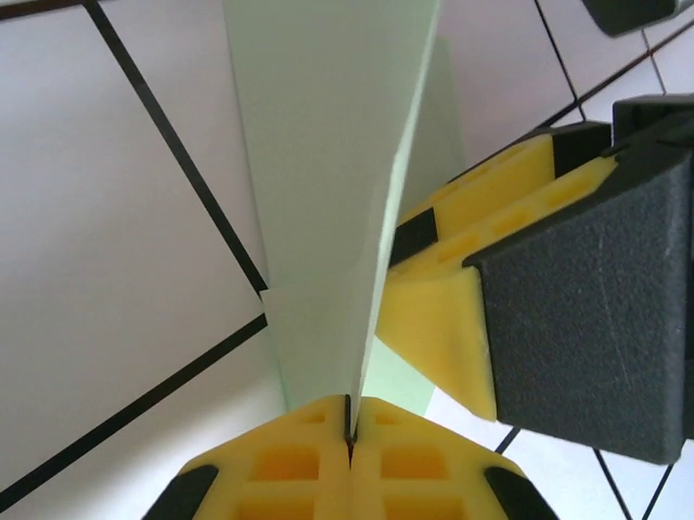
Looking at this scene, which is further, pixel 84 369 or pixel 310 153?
pixel 310 153

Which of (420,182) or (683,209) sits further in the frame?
(420,182)

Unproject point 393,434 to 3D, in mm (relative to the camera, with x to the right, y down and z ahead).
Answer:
(8, 30, 74)

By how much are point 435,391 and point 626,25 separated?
0.126 metres

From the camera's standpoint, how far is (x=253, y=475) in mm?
65

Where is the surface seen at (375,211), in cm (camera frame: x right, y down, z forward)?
(1.1, -1.8, 15.0)

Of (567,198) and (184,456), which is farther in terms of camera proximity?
(184,456)

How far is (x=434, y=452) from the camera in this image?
0.231ft

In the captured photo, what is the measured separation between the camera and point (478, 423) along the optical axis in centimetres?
16.9

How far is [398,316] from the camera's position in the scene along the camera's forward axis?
0.102m

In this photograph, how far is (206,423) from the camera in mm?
119

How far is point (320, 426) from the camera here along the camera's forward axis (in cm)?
7.7

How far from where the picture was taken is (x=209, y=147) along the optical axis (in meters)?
0.126

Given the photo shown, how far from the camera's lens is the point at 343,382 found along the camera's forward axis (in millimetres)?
135

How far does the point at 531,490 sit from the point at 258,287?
0.300ft

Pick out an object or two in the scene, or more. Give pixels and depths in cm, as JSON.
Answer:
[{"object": "folded paper", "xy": [324, 164], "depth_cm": 14.4}]

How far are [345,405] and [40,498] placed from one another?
0.077 meters

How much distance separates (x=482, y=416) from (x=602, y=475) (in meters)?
0.166
